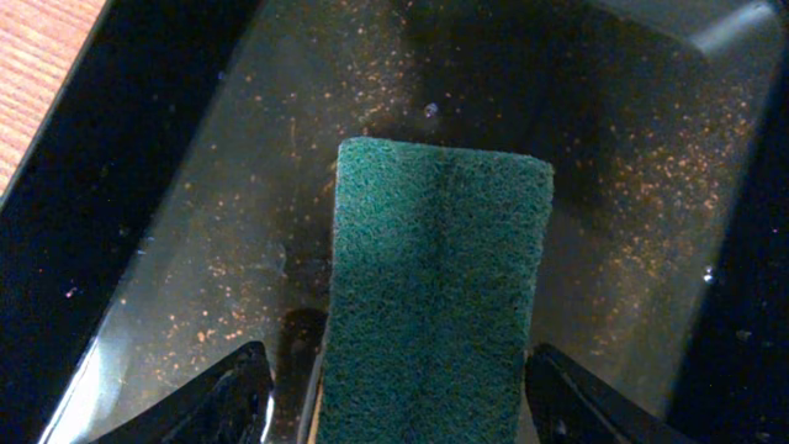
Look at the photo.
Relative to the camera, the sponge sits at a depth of 10 cm.
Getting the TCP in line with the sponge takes 1 cm right and 2 cm up.
